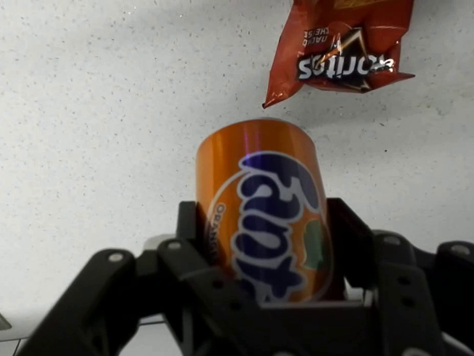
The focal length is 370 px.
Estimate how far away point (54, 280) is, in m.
0.58
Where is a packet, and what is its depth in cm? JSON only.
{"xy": [341, 48], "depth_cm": 29.5}
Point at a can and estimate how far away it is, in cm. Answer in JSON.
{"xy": [262, 204], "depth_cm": 13.5}
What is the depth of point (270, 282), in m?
0.12
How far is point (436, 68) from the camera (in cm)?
36.1
